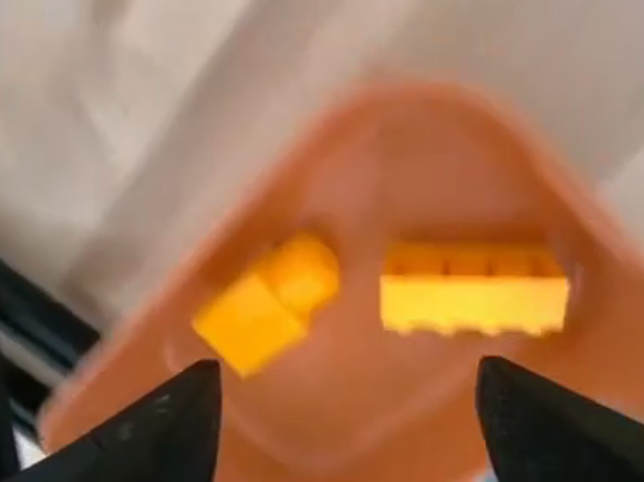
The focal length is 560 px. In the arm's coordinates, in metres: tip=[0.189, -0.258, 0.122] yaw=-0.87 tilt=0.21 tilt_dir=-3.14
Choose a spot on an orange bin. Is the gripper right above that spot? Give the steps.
Orange bin: pixel (603, 300)
Going straight down, the gripper lands at: (368, 180)
Offset right in the image ≈ 0.086 m
Offset up in the image ≈ -0.032 m
Image right, in the arm's axes = (cos(yaw), sin(yaw)) = (cos(-0.87), sin(-0.87)) = (0.645, -0.764)
Image up, in the arm's axes = (-sin(yaw), cos(yaw)) = (0.764, 0.645)
Move = offset right × image right + offset up × image up = 0.086 × (0.645, -0.764) + (-0.032) × (0.764, 0.645) = (0.031, -0.086) m
Target = tip + move = (0.189, -0.258) + (0.031, -0.086) = (0.220, -0.344) m
Distance to move = √(0.031² + (-0.086)²) = 0.091 m
Lined up (within 0.02 m)? 0.091 ≥ 0.02, so no
